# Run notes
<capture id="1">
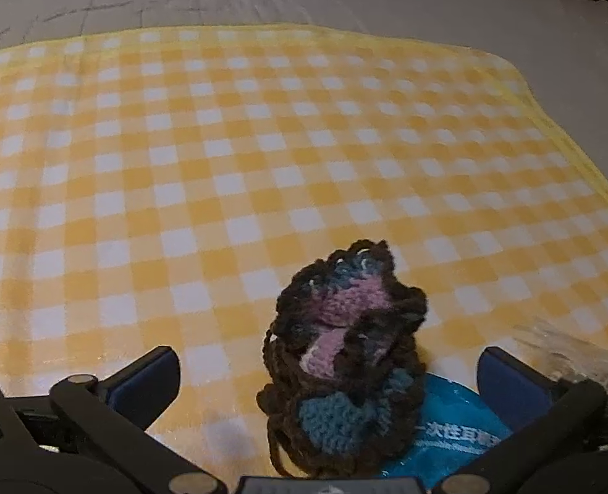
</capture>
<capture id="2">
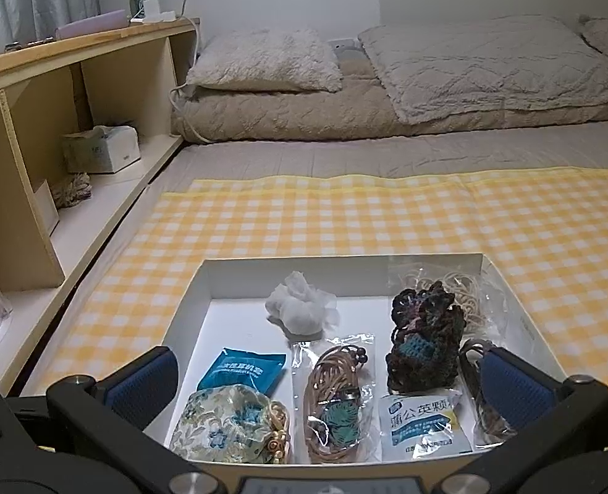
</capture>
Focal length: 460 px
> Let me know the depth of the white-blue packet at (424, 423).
308 millimeters
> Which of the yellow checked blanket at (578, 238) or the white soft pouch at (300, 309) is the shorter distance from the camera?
the white soft pouch
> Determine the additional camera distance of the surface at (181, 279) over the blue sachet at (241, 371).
178 millimeters
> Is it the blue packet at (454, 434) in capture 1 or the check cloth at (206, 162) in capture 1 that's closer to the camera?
the blue packet
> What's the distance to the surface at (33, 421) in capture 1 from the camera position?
82 millimeters
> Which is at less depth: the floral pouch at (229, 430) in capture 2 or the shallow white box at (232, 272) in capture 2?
the floral pouch
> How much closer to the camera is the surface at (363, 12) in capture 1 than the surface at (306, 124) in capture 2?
511 millimeters
